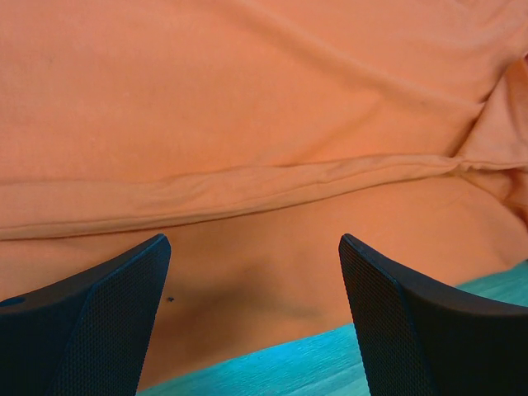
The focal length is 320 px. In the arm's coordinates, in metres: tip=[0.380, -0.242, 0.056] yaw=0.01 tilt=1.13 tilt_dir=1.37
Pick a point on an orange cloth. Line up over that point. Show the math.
Orange cloth: pixel (319, 120)
Where the gripper would land: (228, 247)
Gap right in the picture ~ 0.061 m
Gap up in the picture ~ 0.087 m
Picture right, in the arm's axes = (cos(yaw), sin(yaw)) = (cos(0.01), sin(0.01)) = (1.000, 0.010)
Picture up, in the arm's axes = (-sin(yaw), cos(yaw)) = (-0.010, 1.000)
Move = gap right * picture right + gap up * picture up = 0.061 * (1.000, 0.010) + 0.087 * (-0.010, 1.000) = (0.060, 0.088) m
New position = tip + move = (0.380, -0.242) + (0.060, 0.088) = (0.440, -0.154) m
Distance to move = sqrt(0.060**2 + 0.088**2) = 0.107 m
Already lined up (within 0.02 m)? 0.107 >= 0.02, so no
